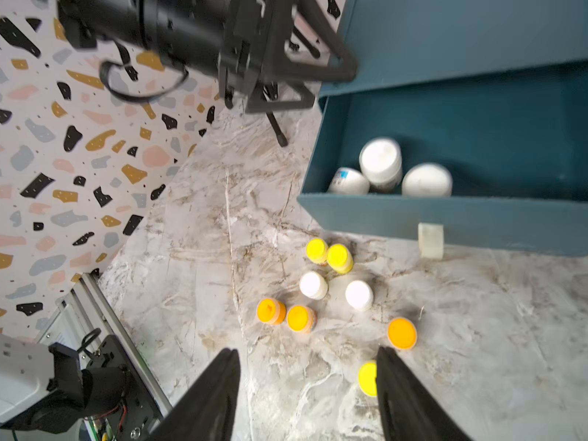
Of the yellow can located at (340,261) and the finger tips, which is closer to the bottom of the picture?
the finger tips
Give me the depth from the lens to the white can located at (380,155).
8.0 in
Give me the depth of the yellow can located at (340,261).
13.6 in
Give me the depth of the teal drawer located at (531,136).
7.7 in
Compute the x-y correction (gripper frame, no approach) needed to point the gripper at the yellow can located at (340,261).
right: 1.7 in, down: 4.5 in
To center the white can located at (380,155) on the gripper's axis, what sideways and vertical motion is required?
right: 2.3 in, up: 1.6 in
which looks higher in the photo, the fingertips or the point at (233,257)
the point at (233,257)
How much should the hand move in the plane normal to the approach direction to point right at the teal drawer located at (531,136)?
right: 7.0 in, up: 2.2 in
